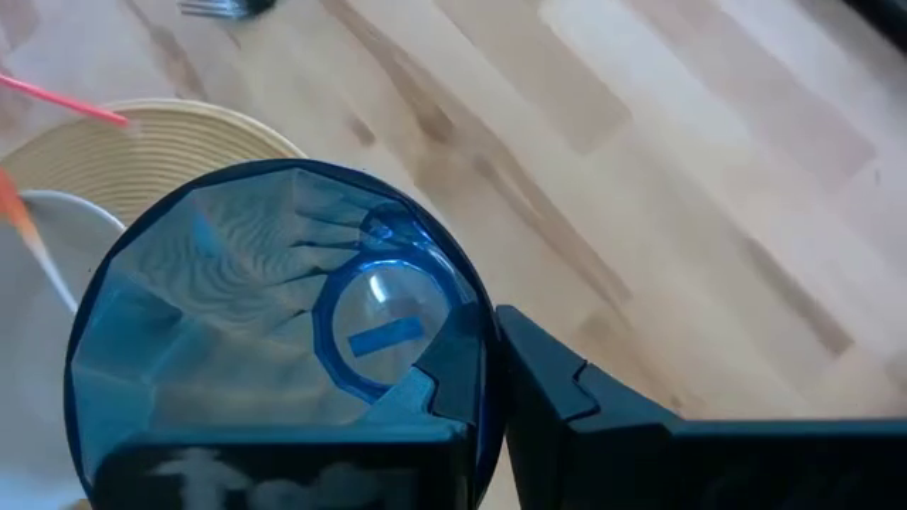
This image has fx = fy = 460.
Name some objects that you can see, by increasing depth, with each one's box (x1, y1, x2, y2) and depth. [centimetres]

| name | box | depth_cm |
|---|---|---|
| white bowl | [0, 190, 123, 510] | 25.7 |
| beige woven round placemat | [0, 99, 305, 224] | 31.5 |
| pink straw | [0, 74, 129, 128] | 31.6 |

